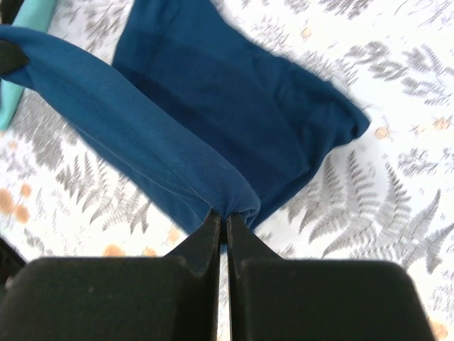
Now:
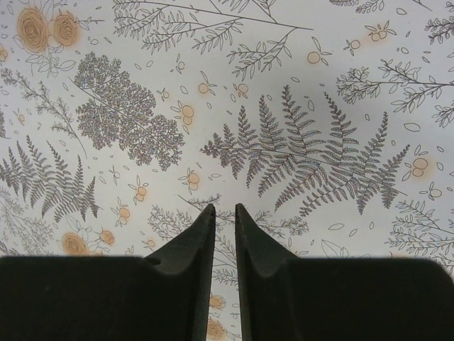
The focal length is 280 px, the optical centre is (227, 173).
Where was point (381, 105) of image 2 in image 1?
[437, 179]
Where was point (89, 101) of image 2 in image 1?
hidden
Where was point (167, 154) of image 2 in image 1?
hidden
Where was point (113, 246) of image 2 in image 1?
hidden
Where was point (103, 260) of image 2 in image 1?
on the gripper
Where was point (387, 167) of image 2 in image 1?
[436, 234]
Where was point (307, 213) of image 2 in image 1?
hidden
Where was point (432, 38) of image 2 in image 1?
out of view
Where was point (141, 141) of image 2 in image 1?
hidden
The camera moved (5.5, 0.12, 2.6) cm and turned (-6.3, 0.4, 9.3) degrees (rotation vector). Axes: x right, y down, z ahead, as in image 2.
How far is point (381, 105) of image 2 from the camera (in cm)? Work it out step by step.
Match in image 1: (437, 179)
Lens distortion: small
With the camera's turn undone = (437, 179) rotated by (6.3, -0.4, -9.3) degrees = (432, 114)
Disparity in x = 432 − 381 = 51 px
Pixels from centre = 432 − 227 = 205 px
Depth = (focal length × move right − pixels from centre × move ahead) / disparity = (280 × 5.5 − 205 × 2.6) / 51 = (1540 − 533) / 51 = 1007 / 51 = 19.7 cm
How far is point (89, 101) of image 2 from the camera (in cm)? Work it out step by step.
Match in image 1: hidden, so can't triangulate
Estimated depth ≈ 26.9 cm
